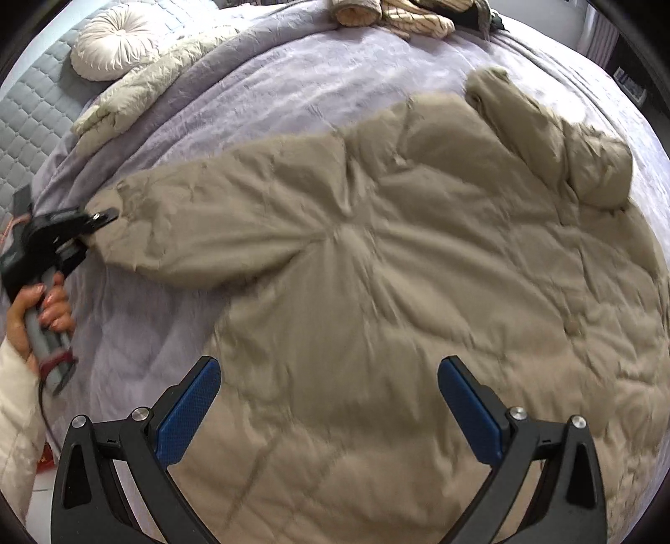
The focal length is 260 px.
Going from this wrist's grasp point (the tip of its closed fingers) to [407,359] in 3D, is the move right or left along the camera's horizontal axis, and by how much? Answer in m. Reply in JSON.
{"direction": "right", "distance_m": 0.043}

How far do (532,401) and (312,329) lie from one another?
0.152 m

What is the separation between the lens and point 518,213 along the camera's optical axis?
0.160 m

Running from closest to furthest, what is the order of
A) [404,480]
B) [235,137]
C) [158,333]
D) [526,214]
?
[404,480], [526,214], [158,333], [235,137]

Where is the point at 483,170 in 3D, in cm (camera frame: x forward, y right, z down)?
(16.0, 11.9, -9.1)

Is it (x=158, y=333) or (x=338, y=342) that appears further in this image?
(x=158, y=333)

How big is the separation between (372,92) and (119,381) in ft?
1.443

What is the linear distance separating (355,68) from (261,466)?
0.459m

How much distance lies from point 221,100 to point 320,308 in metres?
0.367

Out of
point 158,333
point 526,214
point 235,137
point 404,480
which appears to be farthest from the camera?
point 235,137

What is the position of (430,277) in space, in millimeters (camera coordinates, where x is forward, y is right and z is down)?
(154, 63, -7)

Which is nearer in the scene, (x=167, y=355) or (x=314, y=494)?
(x=314, y=494)

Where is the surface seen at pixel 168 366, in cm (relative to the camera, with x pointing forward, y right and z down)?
(19.4, -14.6, 7.1)

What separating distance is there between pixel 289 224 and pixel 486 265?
5.58 inches

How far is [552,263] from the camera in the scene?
5.83 inches

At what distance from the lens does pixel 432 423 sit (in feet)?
0.407

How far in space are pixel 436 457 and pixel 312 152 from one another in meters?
0.236

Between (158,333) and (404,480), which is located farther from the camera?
(158,333)

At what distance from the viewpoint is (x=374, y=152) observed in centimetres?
18.1

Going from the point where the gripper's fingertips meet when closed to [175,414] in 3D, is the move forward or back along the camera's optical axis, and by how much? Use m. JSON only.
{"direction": "back", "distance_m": 0.058}

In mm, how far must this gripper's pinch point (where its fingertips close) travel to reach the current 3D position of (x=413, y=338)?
49

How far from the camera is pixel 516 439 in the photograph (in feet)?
0.170

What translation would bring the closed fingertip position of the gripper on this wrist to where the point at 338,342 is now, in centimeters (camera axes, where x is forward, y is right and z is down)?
(2.0, 0.4, -0.5)

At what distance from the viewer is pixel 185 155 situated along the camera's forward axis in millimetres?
269

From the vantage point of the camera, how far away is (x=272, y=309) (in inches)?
6.49

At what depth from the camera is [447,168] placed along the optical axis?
0.167 meters

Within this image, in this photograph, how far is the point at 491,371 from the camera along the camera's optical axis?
13.0 centimetres
